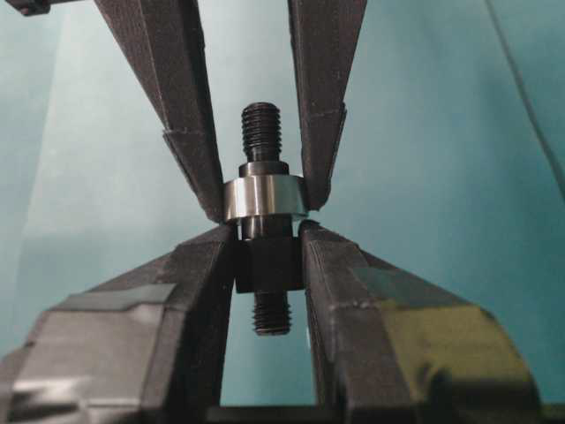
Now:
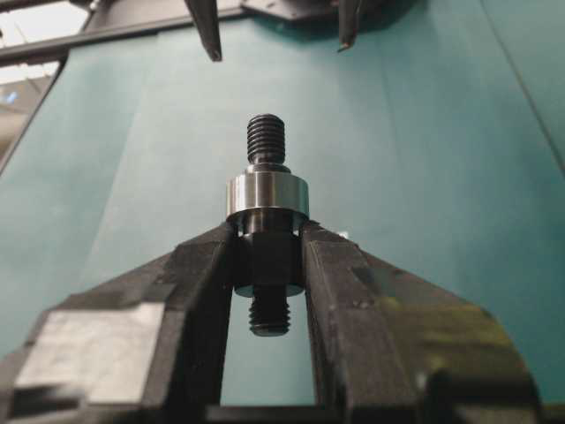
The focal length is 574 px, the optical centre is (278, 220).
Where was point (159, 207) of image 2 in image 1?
[100, 150]
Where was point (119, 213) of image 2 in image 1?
[57, 157]
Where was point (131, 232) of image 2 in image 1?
[73, 181]
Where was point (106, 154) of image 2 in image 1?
[32, 83]
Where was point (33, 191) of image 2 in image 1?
out of view
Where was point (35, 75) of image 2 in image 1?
out of view
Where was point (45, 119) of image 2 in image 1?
out of view
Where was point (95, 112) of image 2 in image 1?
[13, 28]
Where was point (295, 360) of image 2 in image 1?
hidden
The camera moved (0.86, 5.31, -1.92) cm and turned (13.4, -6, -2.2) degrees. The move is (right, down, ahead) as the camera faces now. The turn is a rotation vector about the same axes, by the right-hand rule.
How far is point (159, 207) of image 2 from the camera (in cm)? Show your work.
Same point in image 1: (100, 150)
Lens distortion: small
Without the rotation = (100, 150) rotated by (-13.4, 6, 2.2) degrees = (165, 280)
Shift in y = 280 - 207 = 73 px
Pixels from centre = 280 - 220 = 60 px
Depth = (focal length * move down - pixels from centre * move ahead) / shift = (574 * 5.31 - 60 * (-1.92)) / 73 = (3047.94 - (-115.2)) / 73 = 3163.14 / 73 = 43.3 cm
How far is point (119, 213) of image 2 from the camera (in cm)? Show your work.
Same point in image 1: (57, 157)
Lens distortion: small
Without the rotation = (57, 157) rotated by (-13.4, 6, 2.2) degrees = (124, 285)
Shift in y = 285 - 213 = 72 px
Pixels from centre = 285 - 220 = 65 px
Depth = (focal length * move down - pixels from centre * move ahead) / shift = (574 * 5.31 - 65 * (-1.92)) / 72 = (3047.94 - (-124.8)) / 72 = 3172.74 / 72 = 44.1 cm
